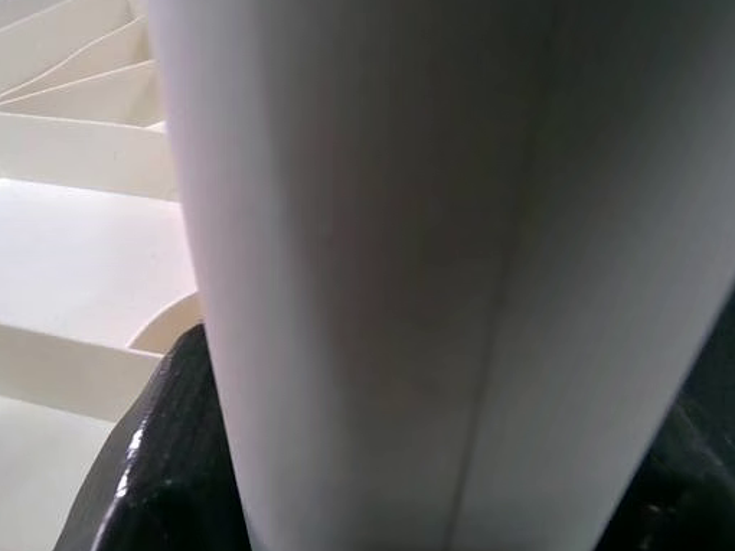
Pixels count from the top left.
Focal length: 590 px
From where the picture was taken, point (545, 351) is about 2 in away.
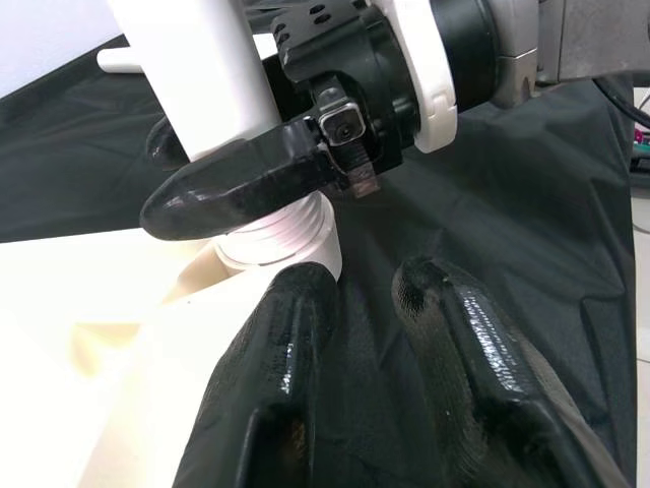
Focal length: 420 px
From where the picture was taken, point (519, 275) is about 9 in away.
